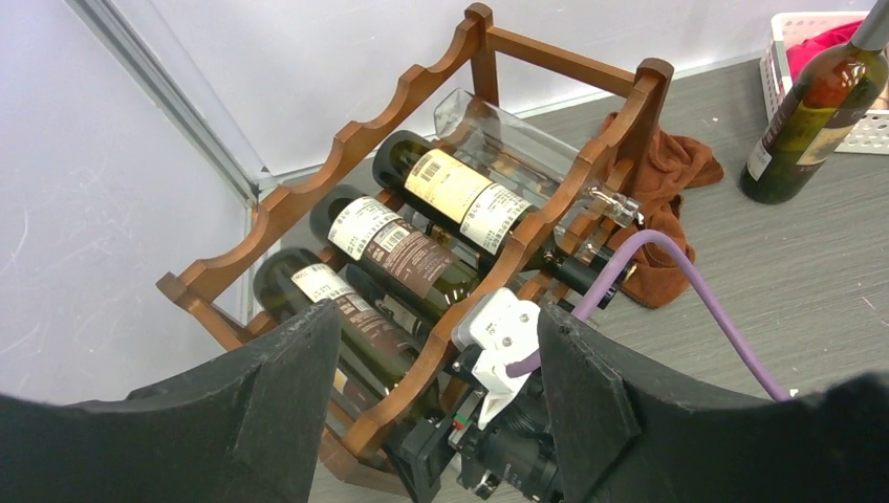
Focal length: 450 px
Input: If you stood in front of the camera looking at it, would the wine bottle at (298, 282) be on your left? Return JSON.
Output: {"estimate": "no"}
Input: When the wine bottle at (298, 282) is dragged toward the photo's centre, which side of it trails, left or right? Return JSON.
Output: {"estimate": "left"}
